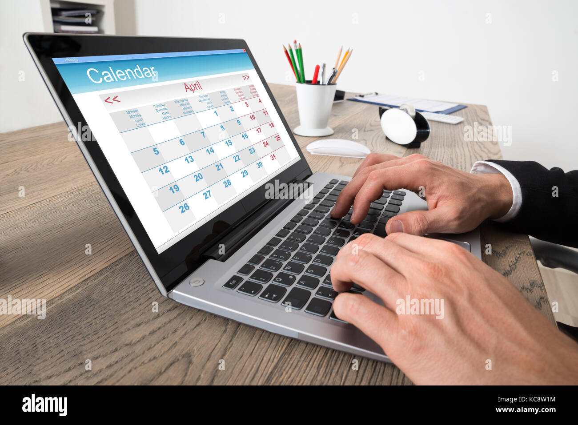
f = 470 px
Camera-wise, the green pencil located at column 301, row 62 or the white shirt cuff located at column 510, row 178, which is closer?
The white shirt cuff

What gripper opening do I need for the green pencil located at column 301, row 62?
0.6 cm

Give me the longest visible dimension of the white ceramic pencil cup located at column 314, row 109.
9.5 cm

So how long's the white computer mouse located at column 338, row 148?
10.2 cm

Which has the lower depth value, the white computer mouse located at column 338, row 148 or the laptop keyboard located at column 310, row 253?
The laptop keyboard

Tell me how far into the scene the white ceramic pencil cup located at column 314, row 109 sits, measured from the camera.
84.4 cm

